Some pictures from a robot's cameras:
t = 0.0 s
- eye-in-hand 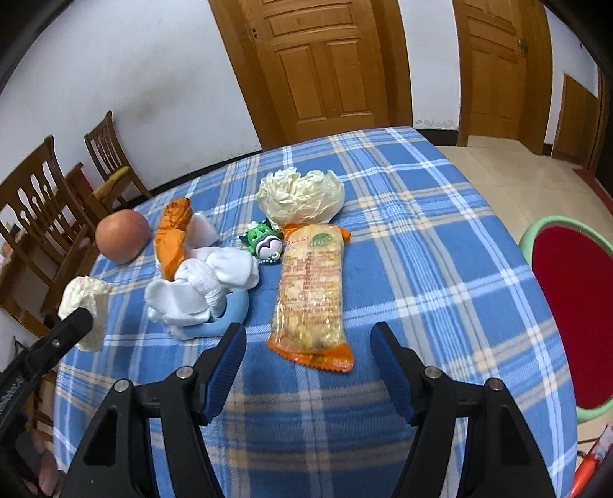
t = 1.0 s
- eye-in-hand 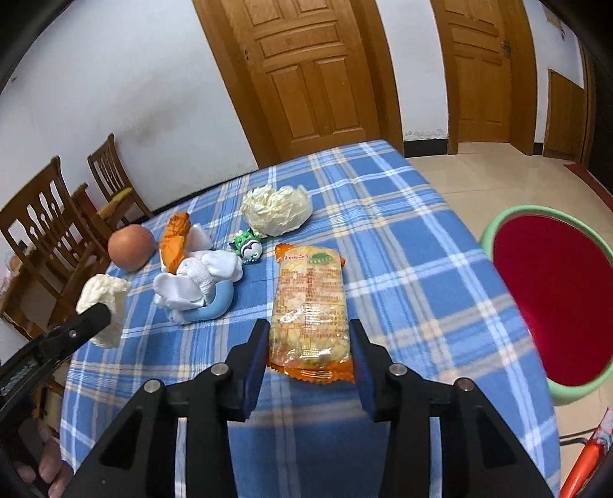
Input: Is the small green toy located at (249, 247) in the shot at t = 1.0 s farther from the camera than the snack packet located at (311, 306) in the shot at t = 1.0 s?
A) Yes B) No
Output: A
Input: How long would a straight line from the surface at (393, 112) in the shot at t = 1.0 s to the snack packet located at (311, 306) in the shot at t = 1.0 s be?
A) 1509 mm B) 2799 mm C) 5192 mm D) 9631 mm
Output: A
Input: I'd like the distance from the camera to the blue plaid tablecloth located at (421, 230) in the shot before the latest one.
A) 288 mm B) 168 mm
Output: B
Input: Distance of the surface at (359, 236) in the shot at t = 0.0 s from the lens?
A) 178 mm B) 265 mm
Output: A
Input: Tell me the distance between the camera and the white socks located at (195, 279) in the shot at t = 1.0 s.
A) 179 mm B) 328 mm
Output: A
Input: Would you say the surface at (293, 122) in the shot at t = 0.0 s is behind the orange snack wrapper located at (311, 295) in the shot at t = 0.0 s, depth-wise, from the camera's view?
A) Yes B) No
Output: A
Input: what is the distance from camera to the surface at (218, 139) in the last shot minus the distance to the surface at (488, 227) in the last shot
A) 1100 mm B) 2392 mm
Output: A
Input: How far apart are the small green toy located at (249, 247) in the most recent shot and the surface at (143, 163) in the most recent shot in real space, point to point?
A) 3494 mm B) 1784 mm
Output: B
